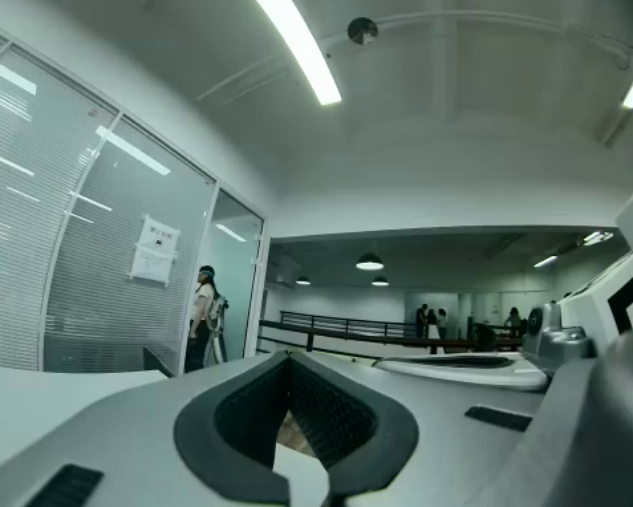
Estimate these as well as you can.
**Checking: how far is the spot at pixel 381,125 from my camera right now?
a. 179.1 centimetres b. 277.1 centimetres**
b

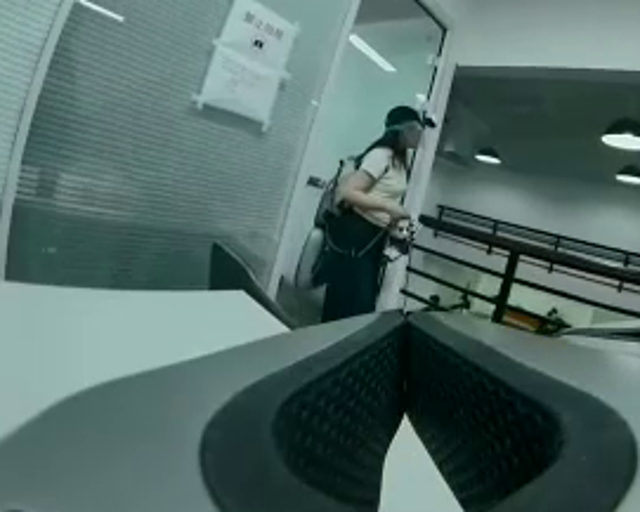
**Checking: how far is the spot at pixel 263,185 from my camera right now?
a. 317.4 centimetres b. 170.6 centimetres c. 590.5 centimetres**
b

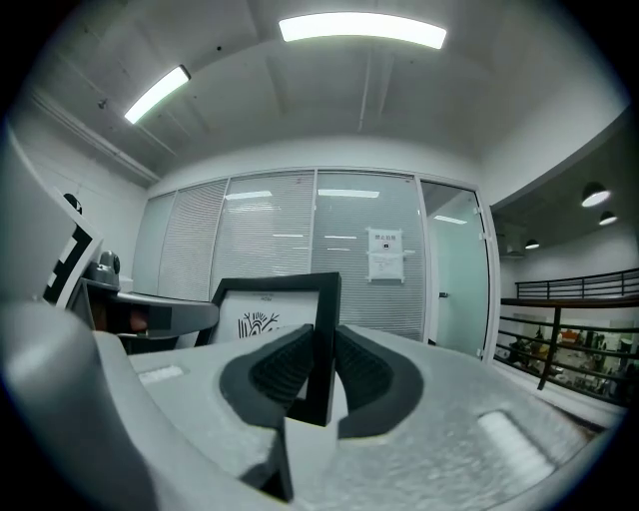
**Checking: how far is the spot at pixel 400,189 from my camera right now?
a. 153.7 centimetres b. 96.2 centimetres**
a

